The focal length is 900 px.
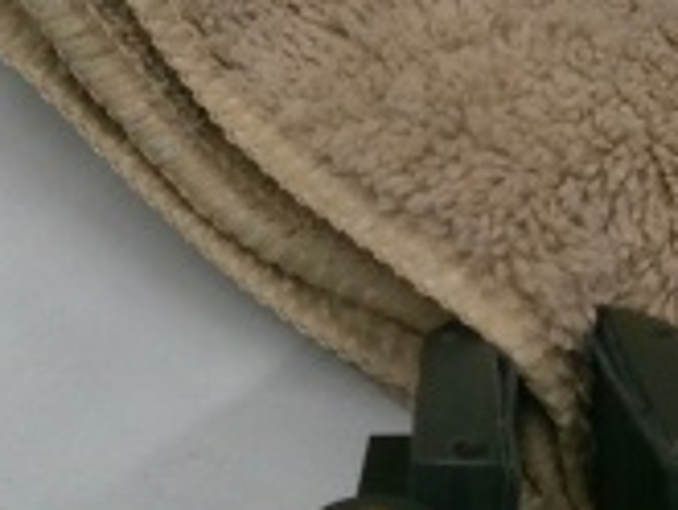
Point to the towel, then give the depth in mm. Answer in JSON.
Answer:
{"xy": [569, 71], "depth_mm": 109}

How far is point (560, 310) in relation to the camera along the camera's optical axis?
92mm

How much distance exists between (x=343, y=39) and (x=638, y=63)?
0.037 metres

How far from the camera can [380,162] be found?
0.322 feet

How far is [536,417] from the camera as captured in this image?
0.090 meters

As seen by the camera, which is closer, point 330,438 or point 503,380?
point 503,380

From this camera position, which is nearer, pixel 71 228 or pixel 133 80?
pixel 133 80

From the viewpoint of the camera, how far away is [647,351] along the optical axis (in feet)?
0.267

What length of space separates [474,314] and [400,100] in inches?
1.11

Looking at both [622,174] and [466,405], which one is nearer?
[466,405]

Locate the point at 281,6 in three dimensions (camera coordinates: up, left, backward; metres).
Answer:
(0.029, 0.006, -0.109)

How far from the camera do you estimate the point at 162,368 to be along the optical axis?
0.380ft

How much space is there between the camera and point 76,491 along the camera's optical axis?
0.109 metres

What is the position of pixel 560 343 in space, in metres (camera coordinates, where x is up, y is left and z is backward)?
(-0.009, -0.023, -0.090)

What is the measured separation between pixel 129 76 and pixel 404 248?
0.035 m

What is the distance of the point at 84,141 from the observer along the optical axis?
0.432ft

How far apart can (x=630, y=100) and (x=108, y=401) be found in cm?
7.4

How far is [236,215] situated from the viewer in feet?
0.318
